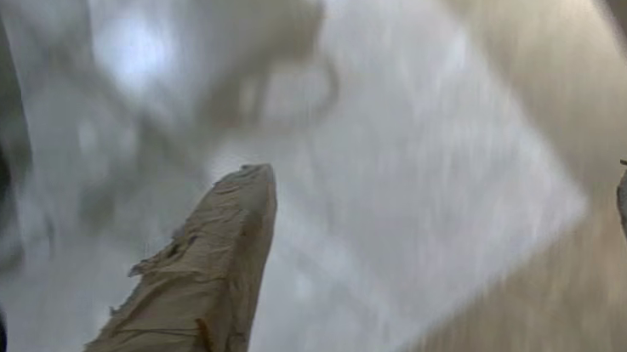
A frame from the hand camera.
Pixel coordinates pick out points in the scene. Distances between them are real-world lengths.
The segment joining the spot at 613,251 and the spot at 537,148 has a length of 15.8 cm.
The 3D distance between the spot at 472,192 and the spot at 457,6 comes to 22.4 cm.
Measured from the camera, the spot at 287,290 is 73.2 cm away.
The range from the camera to the spot at 457,6 is 57.4 cm.
